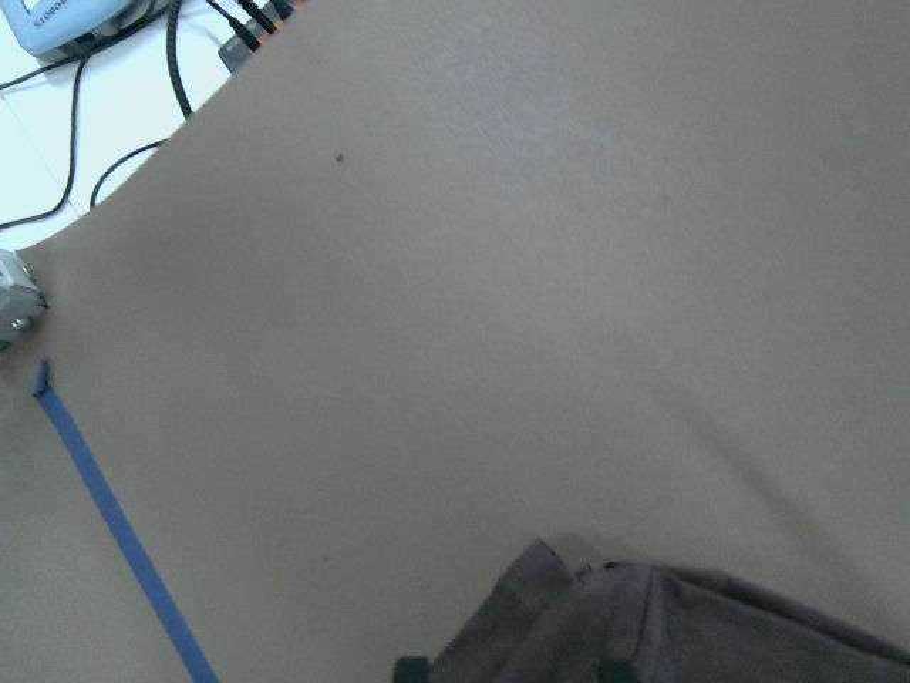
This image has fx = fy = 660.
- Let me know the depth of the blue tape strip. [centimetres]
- 29.6 cm.
